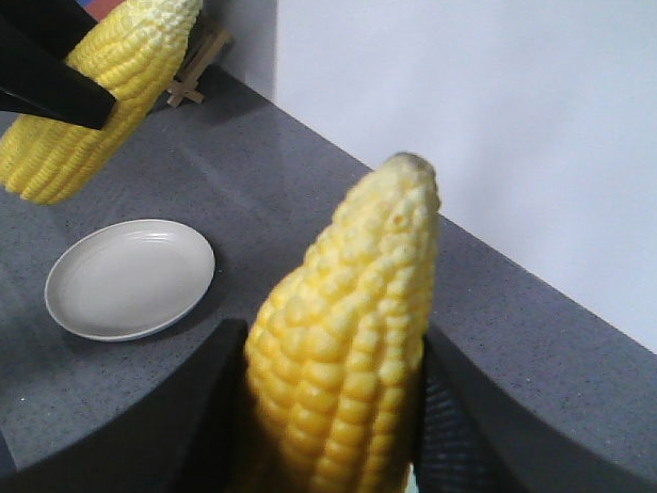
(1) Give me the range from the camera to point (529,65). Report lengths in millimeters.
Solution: around 588 millimeters
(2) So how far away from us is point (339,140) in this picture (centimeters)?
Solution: around 91.3 centimeters
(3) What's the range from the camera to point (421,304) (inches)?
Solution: around 4.0 inches
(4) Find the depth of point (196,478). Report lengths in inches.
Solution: around 3.0 inches
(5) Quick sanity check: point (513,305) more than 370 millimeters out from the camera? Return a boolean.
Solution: true
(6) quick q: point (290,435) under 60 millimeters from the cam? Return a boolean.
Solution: false
